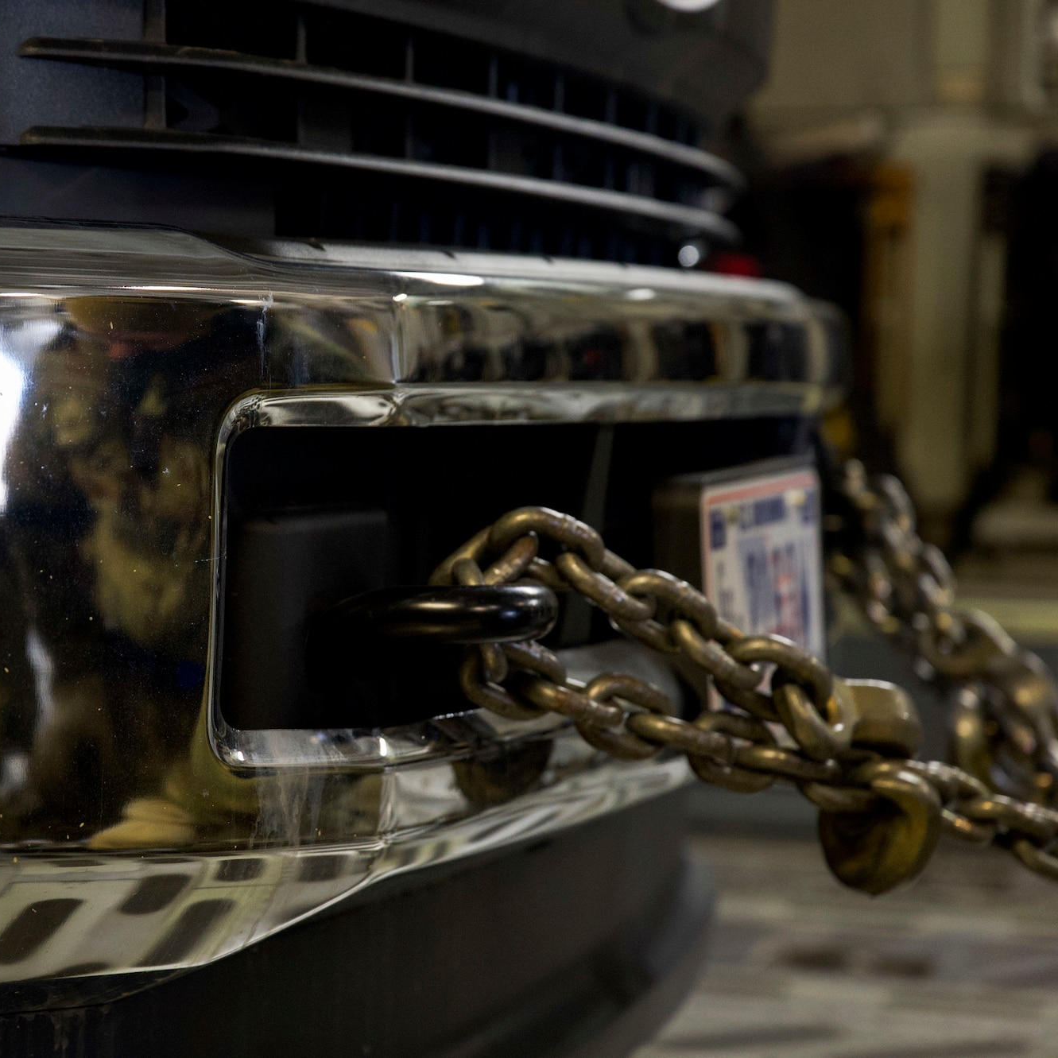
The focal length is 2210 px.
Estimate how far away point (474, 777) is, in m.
1.43
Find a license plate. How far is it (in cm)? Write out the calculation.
Position in the image: (765, 553)
Edges: (748, 475), (784, 637)
Size in the image = √((784 - 748)² + (637 - 475)²) = 166 px
True size ≈ 13.5 cm
Depth = focal length · true size / size in the image = 2210 · 13.5 / 166 = 179.7 cm
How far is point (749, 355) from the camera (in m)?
1.71
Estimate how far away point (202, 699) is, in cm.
127.5
